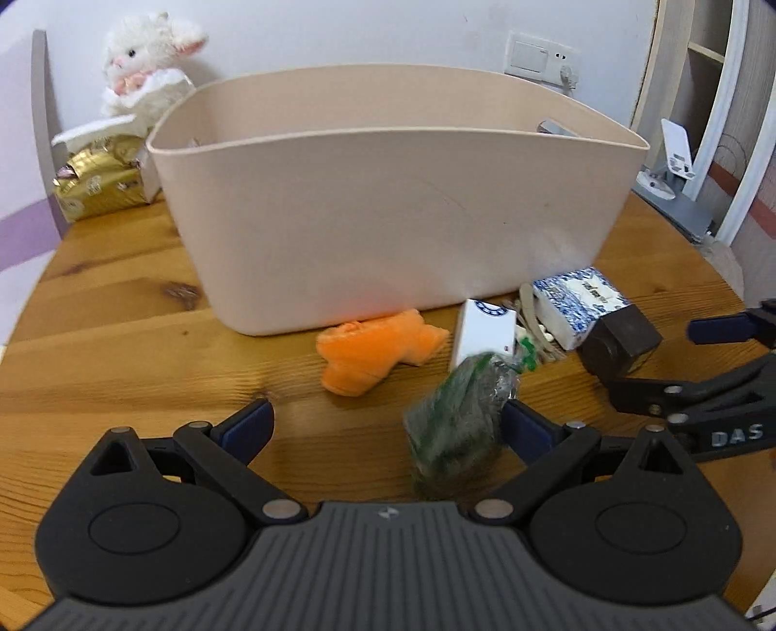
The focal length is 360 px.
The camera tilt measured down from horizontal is 47 deg.
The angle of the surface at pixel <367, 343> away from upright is 70 deg.
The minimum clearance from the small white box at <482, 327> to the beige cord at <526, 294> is 1 centimeter.
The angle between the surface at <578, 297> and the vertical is 89 deg.
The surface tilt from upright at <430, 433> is 50 deg.
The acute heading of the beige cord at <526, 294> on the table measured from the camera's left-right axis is 66 deg.
